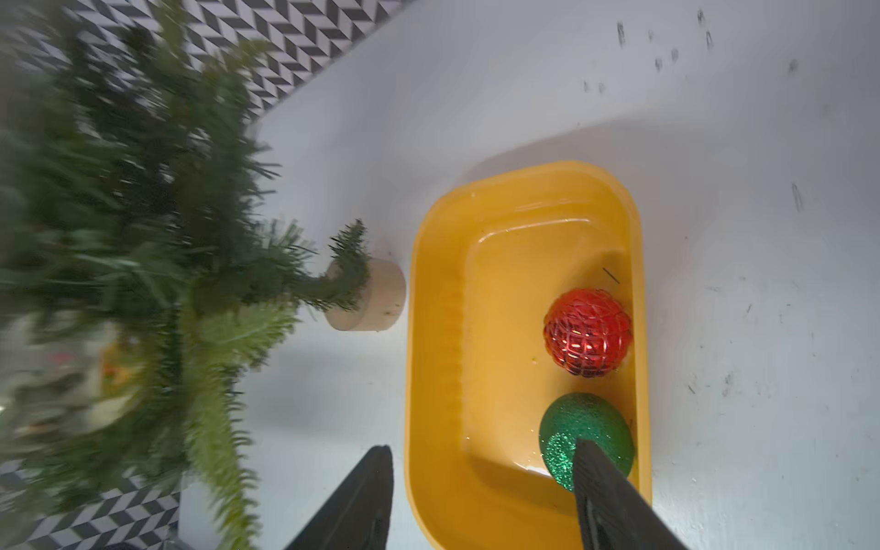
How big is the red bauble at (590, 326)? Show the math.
True span: about 5.1 cm
Edges: (563, 366), (611, 297)
Span in pixels = sqrt((611 - 563)^2 + (366 - 297)^2) = 84 px
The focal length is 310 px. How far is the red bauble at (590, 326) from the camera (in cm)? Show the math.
Depth = focal length * true span / span in pixels = 310 * 5.1 / 84 = 18.8 cm
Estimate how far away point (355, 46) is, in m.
0.426
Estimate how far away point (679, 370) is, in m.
0.201
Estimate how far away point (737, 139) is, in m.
0.205
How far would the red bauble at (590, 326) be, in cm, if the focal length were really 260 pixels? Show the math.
Depth = focal length * true span / span in pixels = 260 * 5.1 / 84 = 15.8 cm
